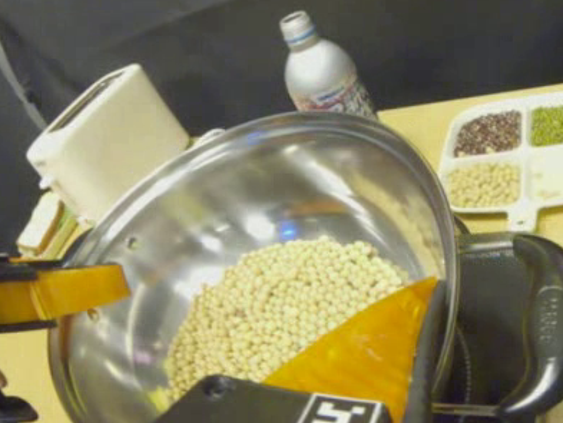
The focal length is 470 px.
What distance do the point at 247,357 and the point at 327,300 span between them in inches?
2.76

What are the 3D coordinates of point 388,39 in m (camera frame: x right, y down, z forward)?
(0.141, -0.270, 0.587)

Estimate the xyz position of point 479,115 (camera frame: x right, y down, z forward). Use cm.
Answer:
(20.4, -11.2, 43.3)

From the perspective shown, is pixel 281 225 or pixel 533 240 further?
pixel 281 225

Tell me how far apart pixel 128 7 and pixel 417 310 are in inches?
31.58

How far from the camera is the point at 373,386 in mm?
98

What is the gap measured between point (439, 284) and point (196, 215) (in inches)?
9.12

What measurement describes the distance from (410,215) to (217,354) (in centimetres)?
16.8

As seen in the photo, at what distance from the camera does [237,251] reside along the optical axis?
0.338 meters

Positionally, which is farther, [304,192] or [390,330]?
[304,192]

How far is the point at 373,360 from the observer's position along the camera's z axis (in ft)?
0.356

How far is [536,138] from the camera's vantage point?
14.27 inches

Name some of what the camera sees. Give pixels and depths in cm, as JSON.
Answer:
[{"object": "pot", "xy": [257, 208], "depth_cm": 32.8}]

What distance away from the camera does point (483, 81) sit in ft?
1.886

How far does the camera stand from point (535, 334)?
0.106 meters

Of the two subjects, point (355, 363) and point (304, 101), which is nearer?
point (355, 363)

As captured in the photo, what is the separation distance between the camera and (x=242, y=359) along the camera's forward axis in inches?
10.87

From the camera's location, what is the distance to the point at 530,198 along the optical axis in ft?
1.053
